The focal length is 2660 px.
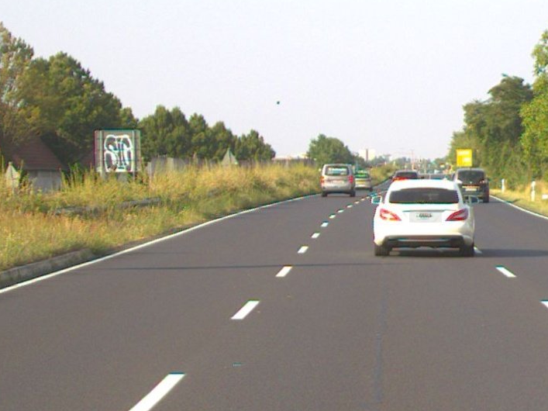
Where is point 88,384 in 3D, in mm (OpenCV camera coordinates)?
(-1327, 1271, 19180)

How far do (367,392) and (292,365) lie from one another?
269 centimetres

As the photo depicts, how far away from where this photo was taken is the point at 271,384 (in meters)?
19.5

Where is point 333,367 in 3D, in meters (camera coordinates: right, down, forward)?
(0.47, 1.27, 20.93)

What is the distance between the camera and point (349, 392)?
61.6ft

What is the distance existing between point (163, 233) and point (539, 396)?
44.6 meters

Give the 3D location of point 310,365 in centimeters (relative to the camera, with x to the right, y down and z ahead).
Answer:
(29, 128, 2142)

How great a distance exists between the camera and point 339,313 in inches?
1154

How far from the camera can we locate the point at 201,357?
22329mm

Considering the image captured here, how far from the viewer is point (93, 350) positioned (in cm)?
2347

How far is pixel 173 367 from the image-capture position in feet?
69.6

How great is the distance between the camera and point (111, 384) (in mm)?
19492

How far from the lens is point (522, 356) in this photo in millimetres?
22564

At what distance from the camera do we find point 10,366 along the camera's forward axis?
21231mm

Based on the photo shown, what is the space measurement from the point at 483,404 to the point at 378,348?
575 cm
